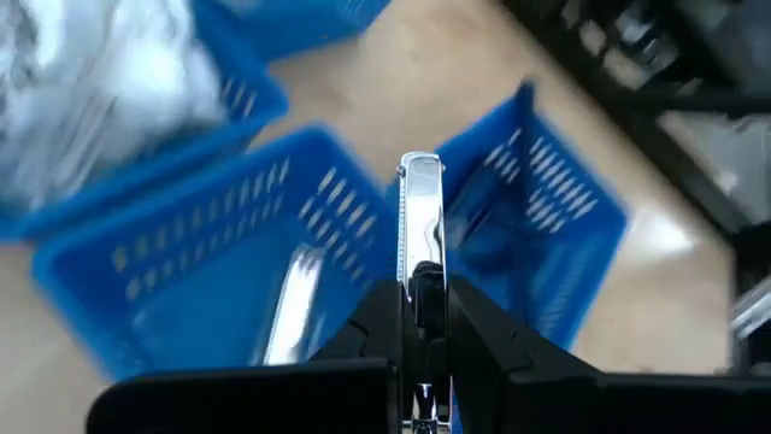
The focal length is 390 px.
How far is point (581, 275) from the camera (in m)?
0.223
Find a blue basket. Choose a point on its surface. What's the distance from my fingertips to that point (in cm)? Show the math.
Where the fingertips would meet: at (424, 289), depth ≈ 11.0 cm
Blue basket: at (162, 277), depth ≈ 15.3 cm
Forward = object depth - fingertip depth = 15.3 - 11.0 = 4.3 cm
Right of the fingertips ≈ -10.0 cm
Down from the fingertips ≈ 0.3 cm
Straight-line distance = √(forward² + right² + down²) = √(4.3² + (-10.0)² + 0.3²) = 10.9 cm
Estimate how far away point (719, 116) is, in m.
0.383
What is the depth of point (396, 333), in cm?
7.0
